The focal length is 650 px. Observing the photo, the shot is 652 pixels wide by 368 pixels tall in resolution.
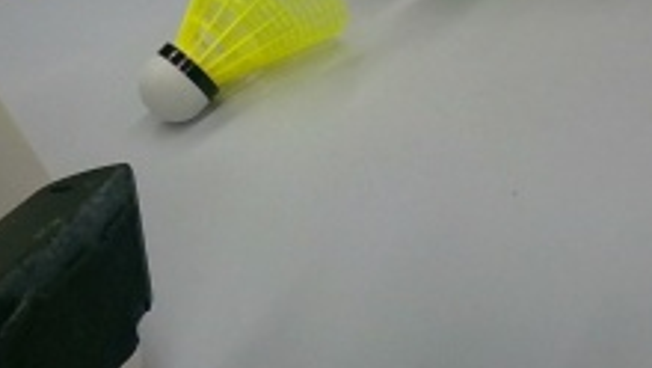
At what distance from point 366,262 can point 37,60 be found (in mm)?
234

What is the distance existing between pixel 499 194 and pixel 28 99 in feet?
0.737

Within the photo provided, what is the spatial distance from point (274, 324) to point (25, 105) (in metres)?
0.191

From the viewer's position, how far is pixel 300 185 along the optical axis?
0.215 meters

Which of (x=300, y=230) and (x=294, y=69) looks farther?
(x=294, y=69)

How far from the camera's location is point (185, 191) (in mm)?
228

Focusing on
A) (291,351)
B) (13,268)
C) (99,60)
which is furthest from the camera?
(99,60)

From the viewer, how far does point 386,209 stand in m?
0.198

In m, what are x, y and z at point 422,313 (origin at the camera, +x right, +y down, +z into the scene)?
(0.025, 0.034, 0.165)

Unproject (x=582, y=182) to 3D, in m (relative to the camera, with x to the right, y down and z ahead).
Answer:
(0.077, 0.000, 0.187)

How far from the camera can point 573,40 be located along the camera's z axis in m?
0.244

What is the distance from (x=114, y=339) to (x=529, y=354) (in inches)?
3.93

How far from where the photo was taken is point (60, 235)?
7.9 centimetres

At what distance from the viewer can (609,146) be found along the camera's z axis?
0.640ft

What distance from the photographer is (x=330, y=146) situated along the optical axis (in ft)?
0.747

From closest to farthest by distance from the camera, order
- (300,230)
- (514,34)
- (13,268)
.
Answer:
(13,268), (300,230), (514,34)

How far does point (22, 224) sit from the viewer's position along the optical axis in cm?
8.2

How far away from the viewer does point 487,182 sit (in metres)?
0.196

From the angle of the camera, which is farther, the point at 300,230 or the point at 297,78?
the point at 297,78

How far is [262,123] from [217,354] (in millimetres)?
104

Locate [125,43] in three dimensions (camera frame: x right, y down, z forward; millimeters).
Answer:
(-98, -69, 330)

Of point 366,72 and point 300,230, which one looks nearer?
point 300,230

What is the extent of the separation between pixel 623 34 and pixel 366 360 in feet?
0.546
